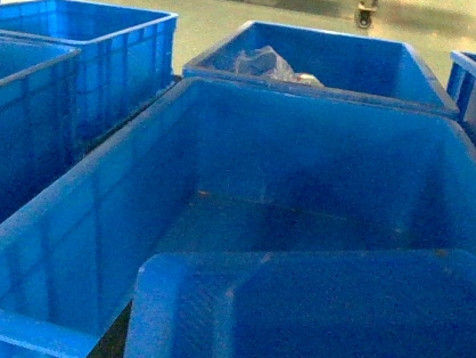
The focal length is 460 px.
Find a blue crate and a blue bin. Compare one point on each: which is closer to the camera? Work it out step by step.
Blue crate: at (400, 83), depth ≈ 88.6 cm
Blue bin: at (30, 279), depth ≈ 26.6 cm
Depths: 26.6 < 88.6
Answer: blue bin
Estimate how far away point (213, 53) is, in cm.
68.8
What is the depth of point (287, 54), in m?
0.99
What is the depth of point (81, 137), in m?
0.70
